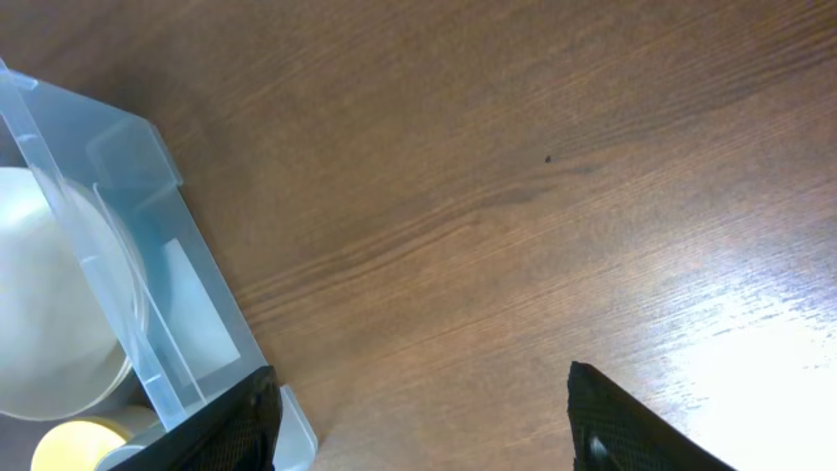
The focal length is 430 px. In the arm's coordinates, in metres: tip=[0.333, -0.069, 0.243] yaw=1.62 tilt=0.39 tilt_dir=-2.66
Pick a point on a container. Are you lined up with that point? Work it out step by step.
Container: pixel (92, 148)
Spot straight below the gripper: (469, 255)
Error right in the picture ≈ -0.262 m
Error up in the picture ≈ 0.079 m
Picture right, in the arm's axes = (cos(yaw), sin(yaw)) = (cos(1.62), sin(1.62)) = (-0.049, 0.999)
Picture up, in the arm's axes = (-sin(yaw), cos(yaw)) = (-0.999, -0.049)
Move = error right · picture right + error up · picture up = -0.262 · (-0.049, 0.999) + 0.079 · (-0.999, -0.049) = (-0.066, -0.266) m
New position = tip + move = (0.333, -0.069) + (-0.066, -0.266) = (0.267, -0.335) m
Length of the move = √((-0.066)² + (-0.266)²) = 0.274 m
Lined up (within 0.02 m)? 0.274 ≥ 0.02, so no
